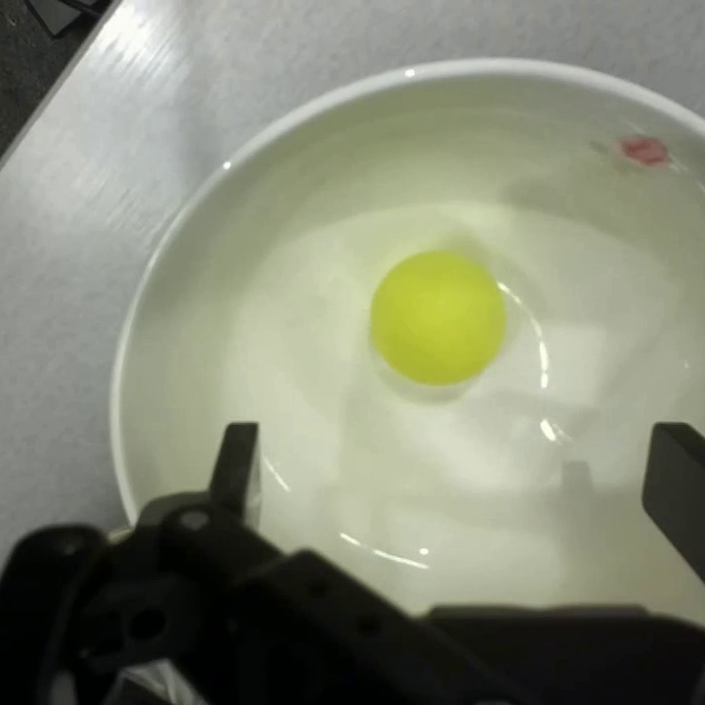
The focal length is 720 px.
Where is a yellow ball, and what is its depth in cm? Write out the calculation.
Pixel: (437, 317)
Opposite edges: (370, 318), (506, 318)
Apparent size = 506 - 370 = 136 px
Actual size ≈ 3.9 cm
Distance from the camera = focal length × actual size / apparent size = 720 × 3.9 / 136 = 20.6 cm
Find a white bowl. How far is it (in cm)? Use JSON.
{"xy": [485, 74], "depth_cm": 15.1}
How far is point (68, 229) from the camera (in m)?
0.244
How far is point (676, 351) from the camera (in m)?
0.205
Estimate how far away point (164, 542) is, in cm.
11.1
